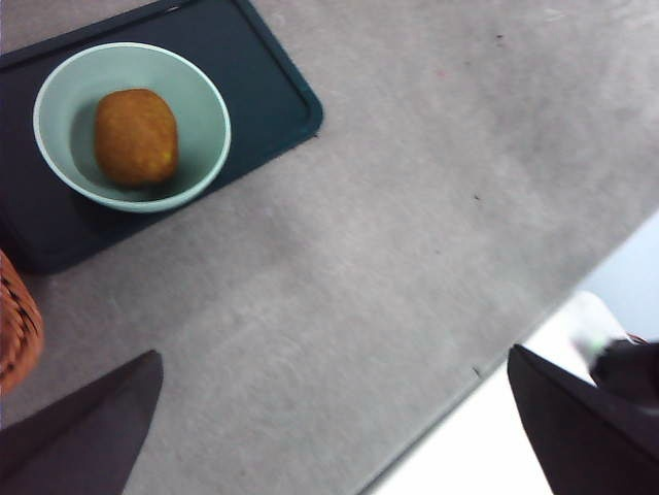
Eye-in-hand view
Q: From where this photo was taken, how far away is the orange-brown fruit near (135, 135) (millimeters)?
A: 324
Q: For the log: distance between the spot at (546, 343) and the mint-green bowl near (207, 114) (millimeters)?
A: 358
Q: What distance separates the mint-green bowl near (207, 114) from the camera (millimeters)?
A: 353
